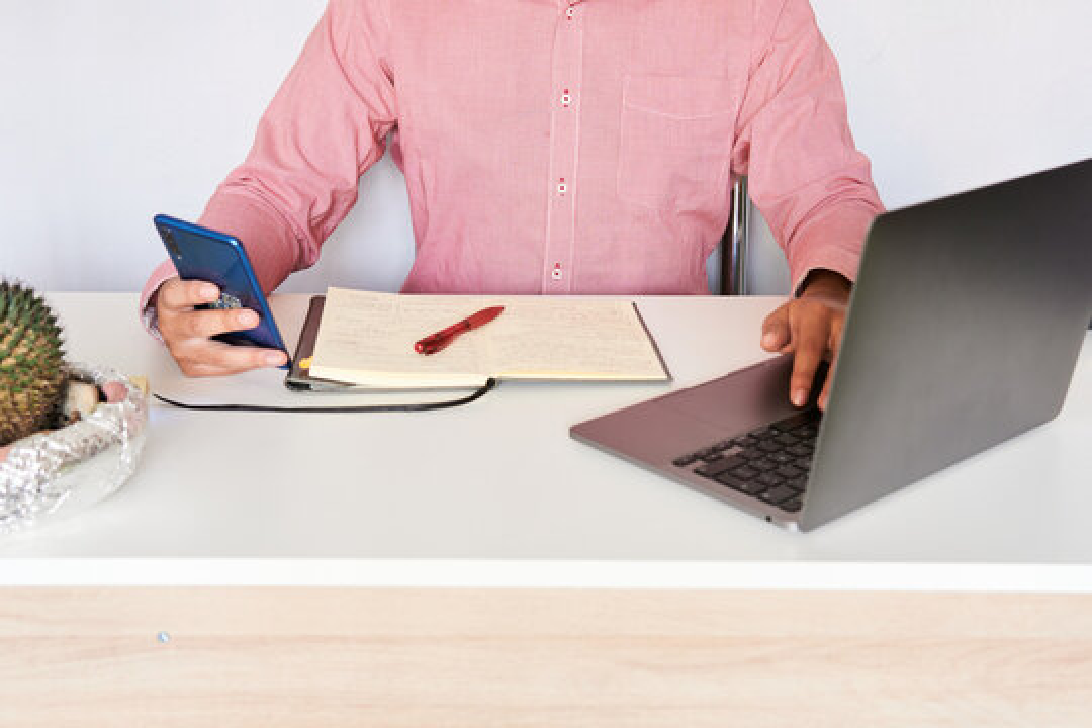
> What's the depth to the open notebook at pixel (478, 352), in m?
1.29 m from the camera.
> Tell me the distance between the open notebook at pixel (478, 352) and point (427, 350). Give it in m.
roughly 0.04 m
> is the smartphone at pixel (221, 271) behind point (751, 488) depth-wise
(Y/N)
Y
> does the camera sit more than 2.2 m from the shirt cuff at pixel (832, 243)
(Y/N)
N
